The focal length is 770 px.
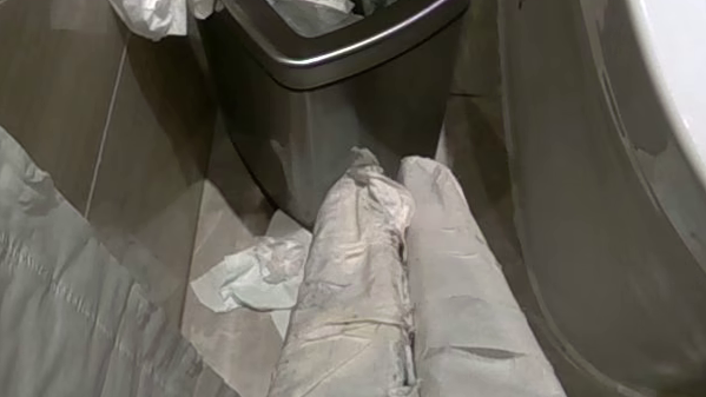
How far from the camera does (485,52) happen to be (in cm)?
92.9

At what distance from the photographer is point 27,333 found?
8.38 inches

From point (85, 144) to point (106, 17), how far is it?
3.70 inches

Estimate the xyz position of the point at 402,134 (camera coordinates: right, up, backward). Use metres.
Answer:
(0.043, 0.055, -0.697)

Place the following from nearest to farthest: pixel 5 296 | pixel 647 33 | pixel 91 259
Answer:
pixel 5 296 → pixel 91 259 → pixel 647 33

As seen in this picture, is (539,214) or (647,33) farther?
(539,214)

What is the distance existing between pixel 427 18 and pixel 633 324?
35.0 cm

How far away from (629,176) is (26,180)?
360mm

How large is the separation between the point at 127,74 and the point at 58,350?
1.265 ft

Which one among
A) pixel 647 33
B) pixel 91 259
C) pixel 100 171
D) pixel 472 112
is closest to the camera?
pixel 91 259

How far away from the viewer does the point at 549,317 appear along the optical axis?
2.571 ft

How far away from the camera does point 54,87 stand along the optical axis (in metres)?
0.453

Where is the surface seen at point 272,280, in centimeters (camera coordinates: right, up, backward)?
(-8.4, -8.7, -78.3)

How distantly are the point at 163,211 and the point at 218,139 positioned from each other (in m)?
0.195

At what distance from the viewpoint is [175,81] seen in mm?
707

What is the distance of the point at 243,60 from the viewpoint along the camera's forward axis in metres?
0.577

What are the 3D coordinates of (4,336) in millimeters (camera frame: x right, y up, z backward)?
(-94, -37, -199)

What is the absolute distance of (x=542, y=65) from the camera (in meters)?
0.777

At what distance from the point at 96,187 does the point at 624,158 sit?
1.137 ft

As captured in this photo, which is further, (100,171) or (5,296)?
(100,171)

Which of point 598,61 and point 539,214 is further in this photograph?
point 539,214

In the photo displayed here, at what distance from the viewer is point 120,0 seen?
20.61 inches

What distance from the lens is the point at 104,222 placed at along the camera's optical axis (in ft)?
1.785
